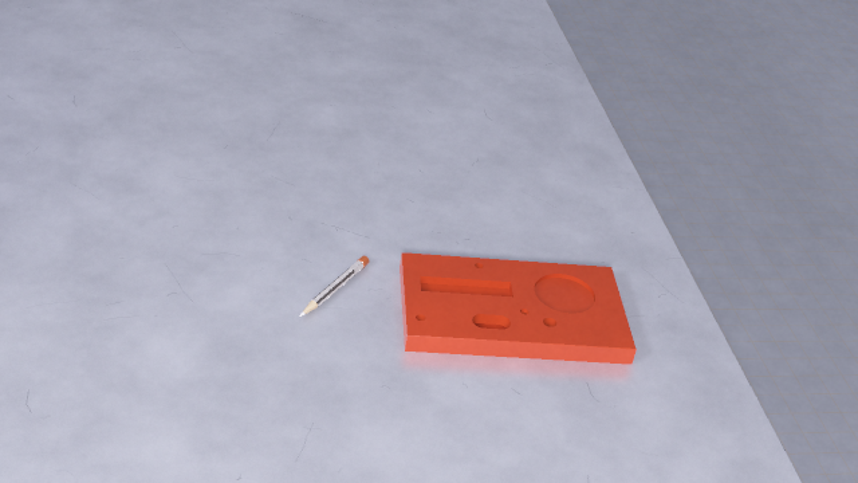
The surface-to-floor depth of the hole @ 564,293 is 4mm.
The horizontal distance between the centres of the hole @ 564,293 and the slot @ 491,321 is 75mm.
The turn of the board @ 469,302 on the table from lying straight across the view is 3 deg.
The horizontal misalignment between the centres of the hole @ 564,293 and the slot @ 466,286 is 79mm.
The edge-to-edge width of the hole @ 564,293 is 49mm.
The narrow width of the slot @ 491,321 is 16mm.
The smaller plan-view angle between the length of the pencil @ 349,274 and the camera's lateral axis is 60 deg.
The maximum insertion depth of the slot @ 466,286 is 7mm.
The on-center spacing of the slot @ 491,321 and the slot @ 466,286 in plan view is 44mm.
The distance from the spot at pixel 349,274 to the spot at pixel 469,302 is 99mm.
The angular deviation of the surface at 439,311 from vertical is 90 deg.
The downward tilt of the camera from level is 36 deg.
